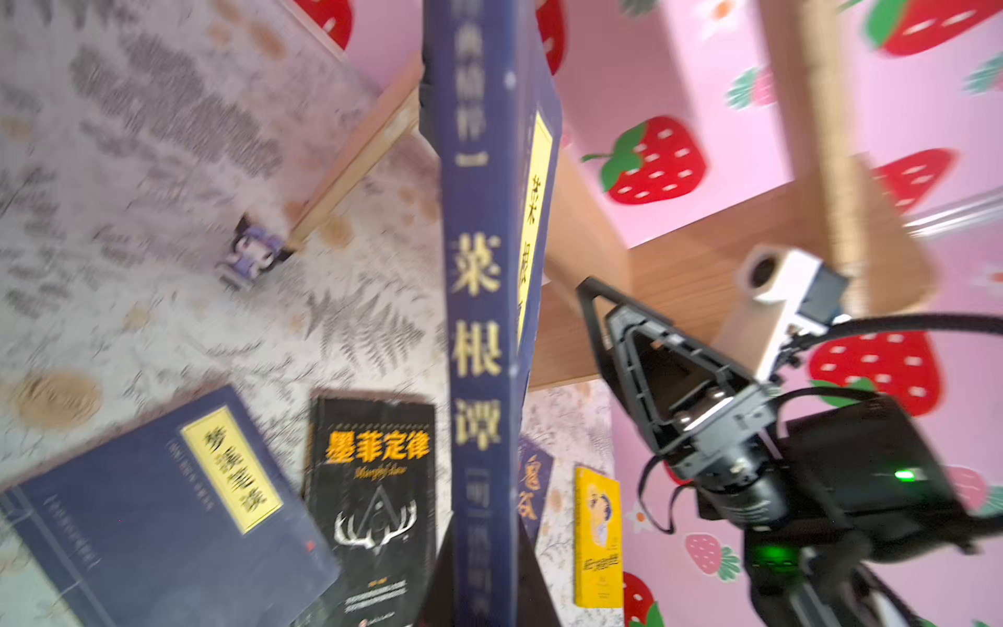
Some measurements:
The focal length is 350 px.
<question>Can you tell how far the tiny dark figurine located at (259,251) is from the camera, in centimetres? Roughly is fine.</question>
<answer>32 cm</answer>
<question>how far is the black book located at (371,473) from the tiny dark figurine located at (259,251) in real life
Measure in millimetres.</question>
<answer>230 mm</answer>
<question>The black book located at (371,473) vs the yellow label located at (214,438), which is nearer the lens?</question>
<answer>The yellow label</answer>
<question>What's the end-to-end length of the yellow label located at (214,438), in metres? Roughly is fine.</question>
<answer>0.09 m</answer>
